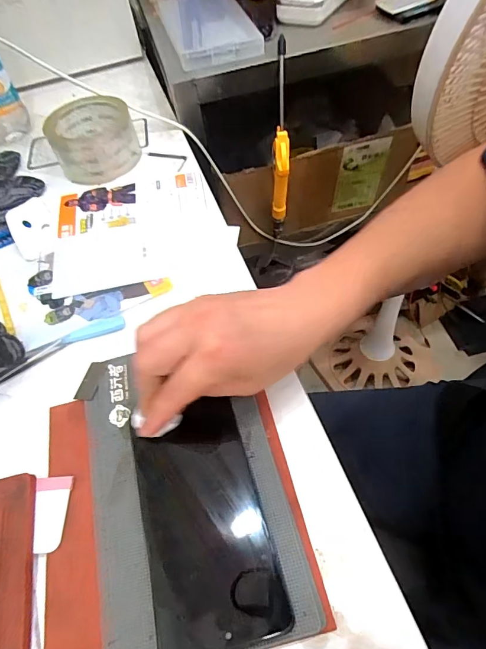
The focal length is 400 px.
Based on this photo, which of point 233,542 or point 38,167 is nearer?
point 233,542

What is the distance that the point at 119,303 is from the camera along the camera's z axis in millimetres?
375

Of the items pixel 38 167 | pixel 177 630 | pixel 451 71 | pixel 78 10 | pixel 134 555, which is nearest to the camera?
pixel 177 630

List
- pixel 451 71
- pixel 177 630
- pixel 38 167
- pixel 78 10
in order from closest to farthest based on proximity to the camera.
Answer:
pixel 177 630, pixel 451 71, pixel 38 167, pixel 78 10

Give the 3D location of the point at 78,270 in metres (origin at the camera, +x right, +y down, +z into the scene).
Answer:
(-0.164, -0.049, 0.407)

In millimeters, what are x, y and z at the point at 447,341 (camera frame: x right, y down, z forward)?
(600, 60, 1169)

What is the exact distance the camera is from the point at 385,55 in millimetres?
583

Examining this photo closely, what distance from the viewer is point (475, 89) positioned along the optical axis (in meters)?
0.444

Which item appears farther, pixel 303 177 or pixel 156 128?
pixel 303 177

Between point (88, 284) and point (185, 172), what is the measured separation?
0.185 meters

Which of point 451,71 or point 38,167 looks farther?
point 38,167

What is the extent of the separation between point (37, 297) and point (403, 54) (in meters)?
0.562

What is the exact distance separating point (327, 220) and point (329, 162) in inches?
4.54

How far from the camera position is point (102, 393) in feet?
1.023

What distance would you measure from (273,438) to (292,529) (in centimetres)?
6.5

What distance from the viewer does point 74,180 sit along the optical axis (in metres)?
0.513

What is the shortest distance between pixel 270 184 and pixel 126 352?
427 millimetres

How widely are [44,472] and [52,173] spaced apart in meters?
0.394

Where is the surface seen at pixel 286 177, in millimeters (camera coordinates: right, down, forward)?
(62, -204, 608)

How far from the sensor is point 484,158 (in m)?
0.333

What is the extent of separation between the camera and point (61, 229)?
44.5cm

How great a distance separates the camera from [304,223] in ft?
2.442

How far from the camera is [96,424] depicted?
29.6 centimetres
